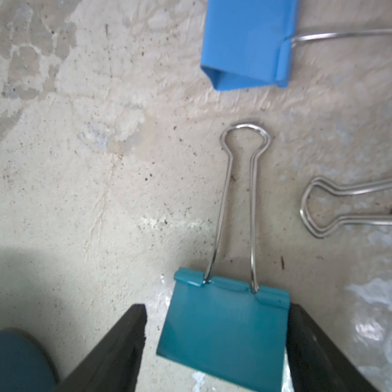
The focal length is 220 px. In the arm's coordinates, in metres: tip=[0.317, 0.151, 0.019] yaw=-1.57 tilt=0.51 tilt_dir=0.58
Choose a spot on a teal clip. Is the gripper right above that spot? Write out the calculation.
Teal clip: at (224, 332)
Spot straight below the gripper: (216, 319)
Error right in the picture ~ 0.005 m
Error up in the picture ~ 0.000 m
Picture right, in the arm's axes = (cos(yaw), sin(yaw)) = (cos(-1.57), sin(-1.57)) = (0.001, -1.000)
Picture up, in the arm's axes = (-sin(yaw), cos(yaw)) = (1.000, 0.001)
Move = error right * picture right + error up * picture up = 0.005 * (0.001, -1.000) + 0.000 * (1.000, 0.001) = (0.000, -0.005) m
Goal = tip + move = (0.317, 0.151) + (0.000, -0.005) = (0.317, 0.146) m
Distance to move = sqrt(0.000**2 + (-0.005)**2) = 0.005 m
Lined up (within 0.02 m)? 0.005 < 0.02, so yes
